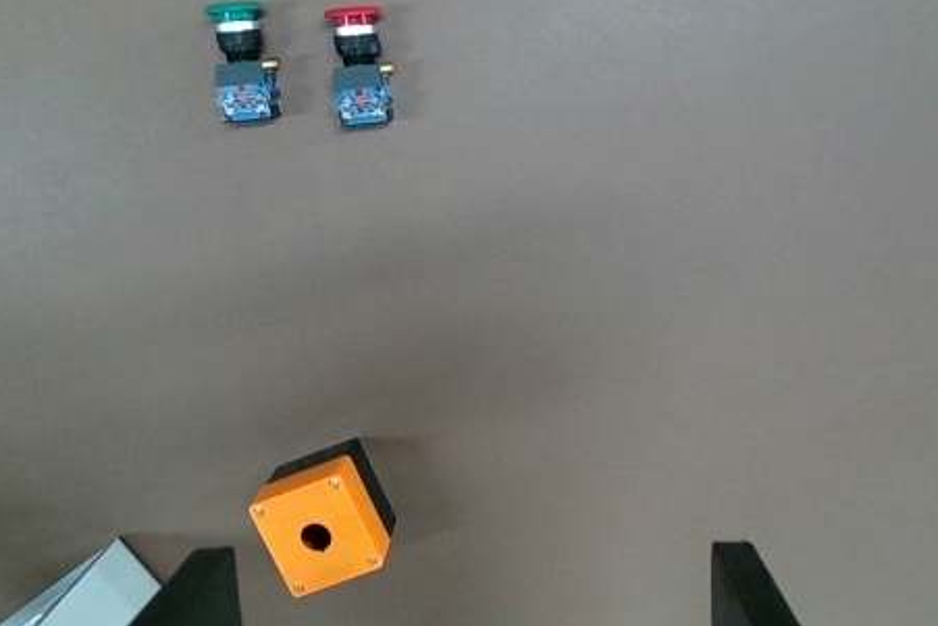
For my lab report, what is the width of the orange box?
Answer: 9.1 centimetres
